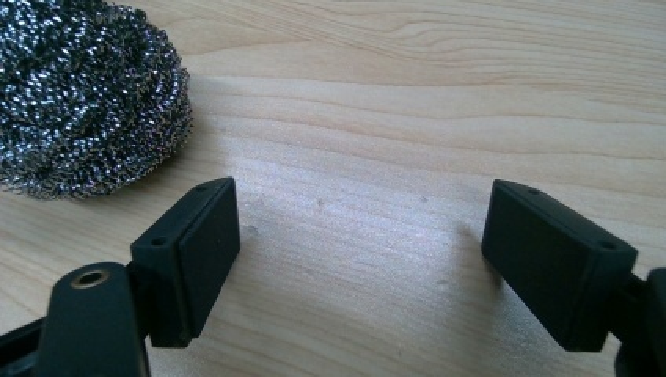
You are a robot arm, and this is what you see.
Check whether the distance from the camera to the scourer at pixel x=84, y=101 is below 17 centimetres. Yes or no?
Yes

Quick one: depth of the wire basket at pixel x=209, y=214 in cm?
I don't see the wire basket anywhere in the frame.

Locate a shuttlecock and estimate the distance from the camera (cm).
I can't spot any shuttlecock.

